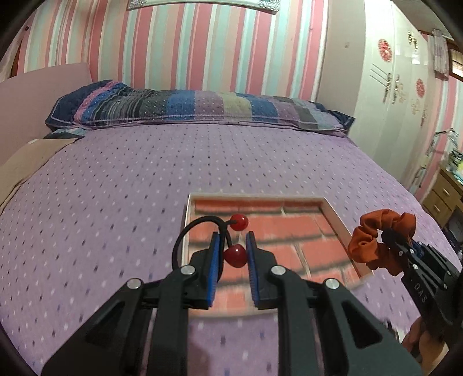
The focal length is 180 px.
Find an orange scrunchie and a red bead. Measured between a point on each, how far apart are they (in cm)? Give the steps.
Orange scrunchie: pixel (364, 248), depth ≈ 15.2 cm
Red bead: pixel (235, 255), depth ≈ 11.4 cm
Offset in the image plane ≈ 14.8 cm
Depth offset = 15.2 - 11.4 = 3.8 cm
Total distance = √(offset in the image plane² + depth offset²) = √(14.8² + 3.8²) = 15.3 cm
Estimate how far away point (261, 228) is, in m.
0.35
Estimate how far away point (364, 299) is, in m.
0.21
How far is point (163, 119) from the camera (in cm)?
86.6
